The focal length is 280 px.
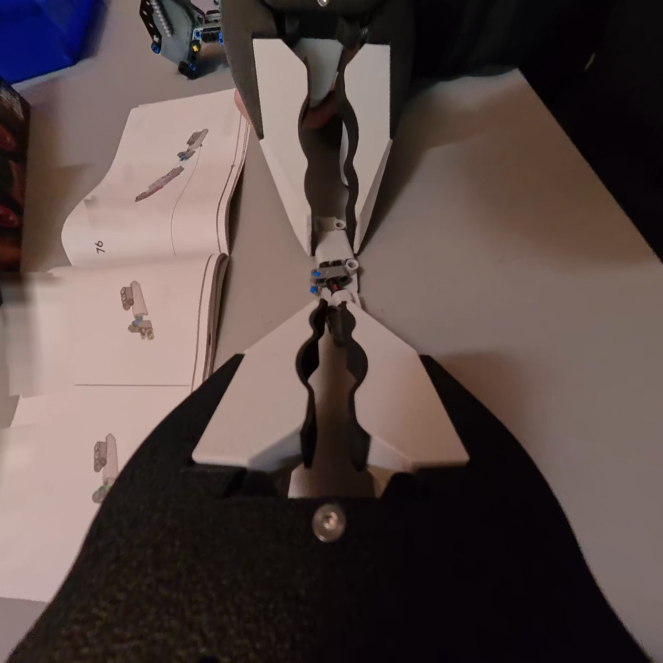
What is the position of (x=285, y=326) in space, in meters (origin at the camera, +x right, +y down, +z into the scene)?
(-0.018, -0.002, 0.112)

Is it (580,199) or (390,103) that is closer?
(390,103)

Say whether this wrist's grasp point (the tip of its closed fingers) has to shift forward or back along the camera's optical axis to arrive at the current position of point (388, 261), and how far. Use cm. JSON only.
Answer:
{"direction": "forward", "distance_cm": 2.7}

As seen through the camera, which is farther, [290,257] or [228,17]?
[290,257]

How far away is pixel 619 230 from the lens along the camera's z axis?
0.535 ft

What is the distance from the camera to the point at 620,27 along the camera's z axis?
0.562 feet

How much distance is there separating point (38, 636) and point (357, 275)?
6.73 inches

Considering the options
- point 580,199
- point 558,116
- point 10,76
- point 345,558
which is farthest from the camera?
point 10,76

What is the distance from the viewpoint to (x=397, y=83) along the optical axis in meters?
0.147

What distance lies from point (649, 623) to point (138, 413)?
25.0 cm

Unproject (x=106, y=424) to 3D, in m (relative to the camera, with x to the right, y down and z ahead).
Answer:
(-0.134, 0.055, 0.165)

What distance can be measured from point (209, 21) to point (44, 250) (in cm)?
25.9

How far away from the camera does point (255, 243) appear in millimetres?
200

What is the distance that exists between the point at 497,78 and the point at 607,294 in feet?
0.641

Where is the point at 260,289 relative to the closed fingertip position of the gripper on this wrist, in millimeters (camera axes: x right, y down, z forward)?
(-47, -13, 33)

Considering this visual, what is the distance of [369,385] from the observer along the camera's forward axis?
0.084m

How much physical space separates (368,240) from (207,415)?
152 millimetres

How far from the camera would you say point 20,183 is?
259 millimetres

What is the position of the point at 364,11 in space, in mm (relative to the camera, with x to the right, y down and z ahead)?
(16, -154, 134)

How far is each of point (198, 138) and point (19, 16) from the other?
25.8 centimetres

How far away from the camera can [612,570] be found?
11.3cm

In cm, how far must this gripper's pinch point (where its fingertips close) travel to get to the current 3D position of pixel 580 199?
17.1

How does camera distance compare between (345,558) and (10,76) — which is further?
(10,76)

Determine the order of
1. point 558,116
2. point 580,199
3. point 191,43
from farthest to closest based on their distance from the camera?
1. point 191,43
2. point 558,116
3. point 580,199

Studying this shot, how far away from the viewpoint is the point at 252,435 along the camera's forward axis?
69 mm

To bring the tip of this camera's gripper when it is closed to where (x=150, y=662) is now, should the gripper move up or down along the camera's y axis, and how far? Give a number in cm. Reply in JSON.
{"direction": "down", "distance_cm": 5.8}

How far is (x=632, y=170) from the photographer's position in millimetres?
166
